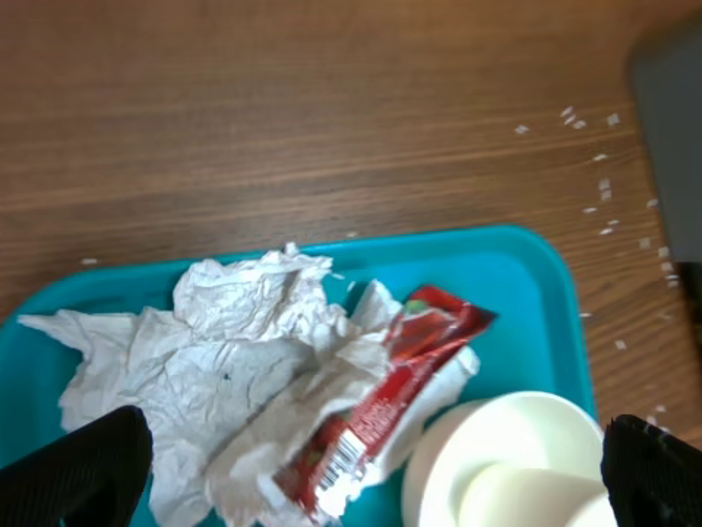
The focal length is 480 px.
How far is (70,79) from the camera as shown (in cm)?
23.3

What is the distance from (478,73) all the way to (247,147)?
0.519 feet

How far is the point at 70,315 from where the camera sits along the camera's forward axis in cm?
20.9

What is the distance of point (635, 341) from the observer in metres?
0.32

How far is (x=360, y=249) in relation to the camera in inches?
9.94

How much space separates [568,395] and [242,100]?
0.26 metres

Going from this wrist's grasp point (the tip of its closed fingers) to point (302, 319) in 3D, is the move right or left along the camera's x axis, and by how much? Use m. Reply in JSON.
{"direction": "left", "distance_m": 0.027}

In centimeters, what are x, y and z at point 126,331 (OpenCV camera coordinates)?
(-9.9, 3.0, 21.5)

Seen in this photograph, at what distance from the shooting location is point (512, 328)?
286 mm

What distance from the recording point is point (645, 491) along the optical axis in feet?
0.26

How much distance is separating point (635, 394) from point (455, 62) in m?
0.25

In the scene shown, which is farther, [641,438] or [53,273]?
[53,273]

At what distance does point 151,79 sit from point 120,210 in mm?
68

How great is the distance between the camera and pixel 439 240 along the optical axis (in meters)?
0.27

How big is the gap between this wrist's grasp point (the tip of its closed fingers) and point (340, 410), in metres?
0.10

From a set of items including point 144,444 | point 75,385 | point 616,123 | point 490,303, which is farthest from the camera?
point 616,123

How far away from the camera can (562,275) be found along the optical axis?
0.928 feet

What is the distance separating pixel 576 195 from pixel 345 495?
0.24 meters

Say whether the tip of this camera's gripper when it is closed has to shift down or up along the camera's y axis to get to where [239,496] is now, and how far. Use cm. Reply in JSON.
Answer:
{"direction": "down", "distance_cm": 6.6}

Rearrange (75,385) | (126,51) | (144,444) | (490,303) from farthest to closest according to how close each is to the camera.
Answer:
1. (490,303)
2. (126,51)
3. (75,385)
4. (144,444)

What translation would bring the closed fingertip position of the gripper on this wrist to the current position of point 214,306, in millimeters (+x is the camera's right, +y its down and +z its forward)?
(-66, -14, 124)

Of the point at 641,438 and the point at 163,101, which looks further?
the point at 163,101

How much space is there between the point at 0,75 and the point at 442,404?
0.27 metres

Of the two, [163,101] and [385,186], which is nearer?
[163,101]

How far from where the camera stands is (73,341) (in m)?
0.21

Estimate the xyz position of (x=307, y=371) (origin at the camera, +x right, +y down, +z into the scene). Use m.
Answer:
(-0.021, 0.053, 0.236)

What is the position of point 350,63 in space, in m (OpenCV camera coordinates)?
(0.000, -0.116, 0.277)
